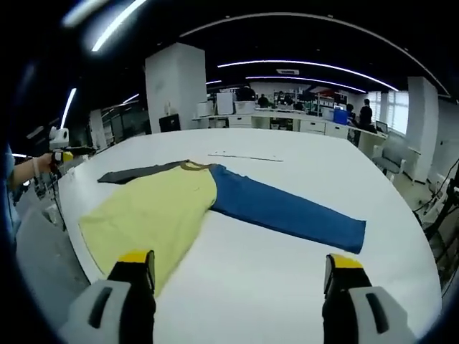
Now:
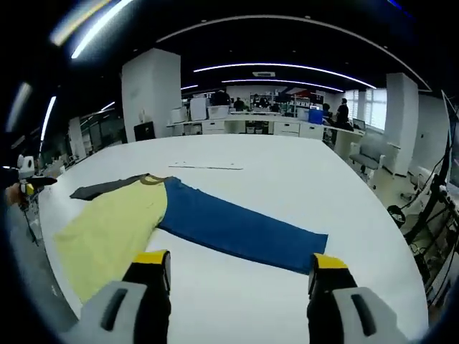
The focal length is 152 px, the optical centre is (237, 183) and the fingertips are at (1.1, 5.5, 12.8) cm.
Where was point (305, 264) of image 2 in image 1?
[351, 244]
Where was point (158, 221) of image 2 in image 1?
[210, 204]
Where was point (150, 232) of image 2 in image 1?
[203, 214]
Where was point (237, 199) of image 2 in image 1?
[285, 187]
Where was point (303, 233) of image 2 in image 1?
[346, 219]
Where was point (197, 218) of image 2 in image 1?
[251, 202]
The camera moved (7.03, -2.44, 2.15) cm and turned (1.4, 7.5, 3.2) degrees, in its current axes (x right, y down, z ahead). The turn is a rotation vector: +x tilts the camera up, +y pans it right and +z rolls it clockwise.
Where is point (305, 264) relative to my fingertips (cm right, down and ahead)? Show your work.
Same point in image 1: (351, 244)
Lens distortion: large, but it has little effect on this depth
Corrected for the turn = (351, 244) rotated by (-1.4, -7.5, -3.2) degrees = (326, 238)
Parallax in y = 238 − 264 = -26 px
Pixels from centre = 238 − 183 = 55 px
Depth = (focal length × move down − pixels from centre × move ahead) ÷ parallax = (152 × (-2.44) − 55 × 2.15) ÷ (-26) = (-370.88 − 118.25) ÷ (-26) = -489.13 ÷ (-26) = 18.8 cm
Right of the camera ≈ 10.2 cm
Down from the camera ≈ 12.3 cm
Offset = (right, down, depth) − fingertips = (10.2, 12.3, 18.8) − (1.1, 5.5, 12.8) = (9.1, 6.8, 6.0) cm
Would closing now pinch that exact spot? no
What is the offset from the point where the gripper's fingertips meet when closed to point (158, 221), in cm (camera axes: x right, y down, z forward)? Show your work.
Same point in image 1: (210, 204)
Lens distortion: too large to triangulate
Depth ≈ 27.8 cm
Right of the camera ≈ -16.5 cm
Down from the camera ≈ 8.1 cm
Offset = (right, down, depth) − fingertips = (-16.5, 8.1, 27.8) − (1.1, 5.5, 12.8) = (-17.6, 2.6, 15.0) cm
Would closing now pinch that exact spot? no
